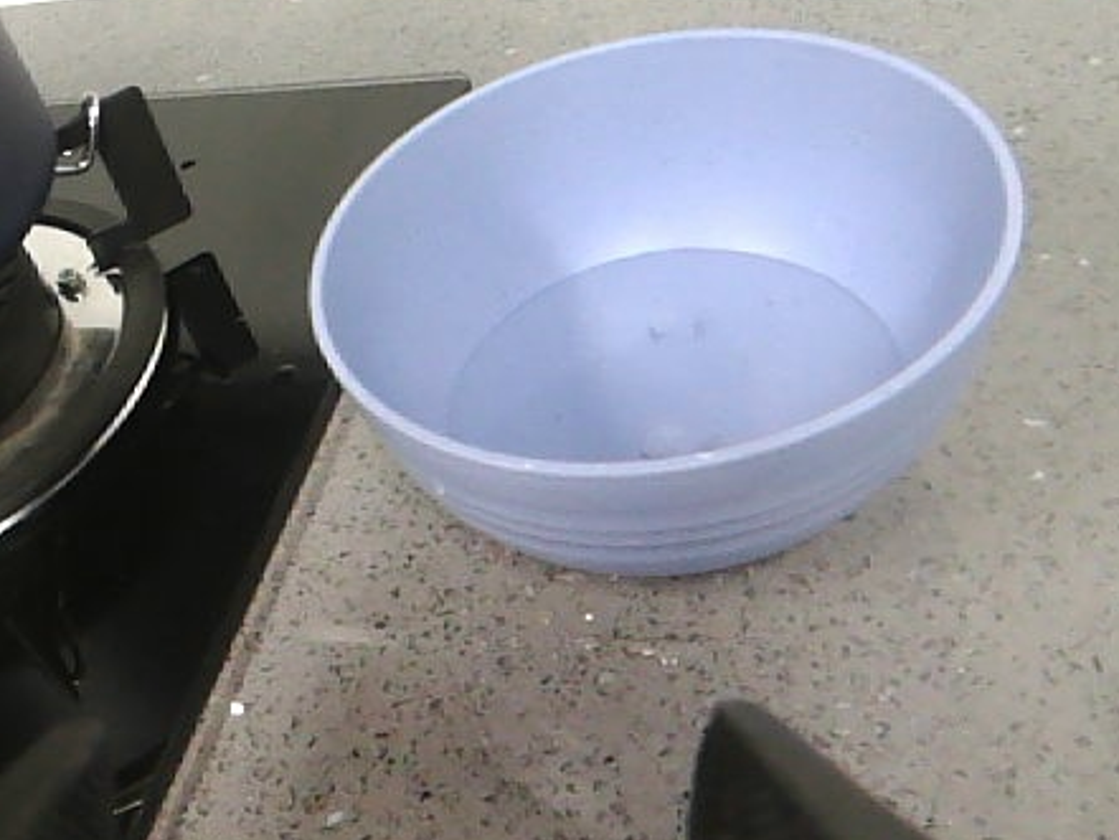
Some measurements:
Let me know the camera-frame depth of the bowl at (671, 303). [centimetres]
about 33.0 centimetres
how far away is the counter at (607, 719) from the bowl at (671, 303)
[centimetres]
about 11.9 centimetres
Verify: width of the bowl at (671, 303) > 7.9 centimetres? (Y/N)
Y
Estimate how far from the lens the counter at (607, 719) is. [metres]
about 0.268 metres
